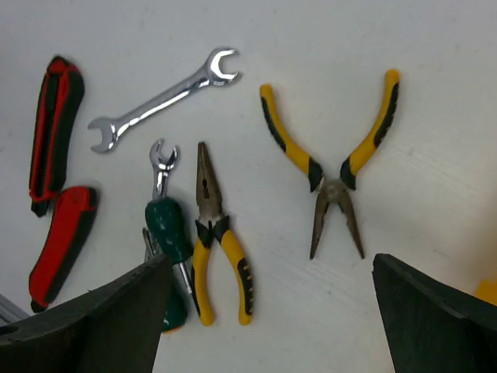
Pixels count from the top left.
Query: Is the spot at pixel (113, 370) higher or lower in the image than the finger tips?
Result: lower
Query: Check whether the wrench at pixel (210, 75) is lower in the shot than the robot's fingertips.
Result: no
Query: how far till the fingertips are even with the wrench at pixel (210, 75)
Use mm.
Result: 219 mm
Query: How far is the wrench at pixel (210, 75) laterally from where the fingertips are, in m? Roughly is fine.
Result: 0.05 m to the left
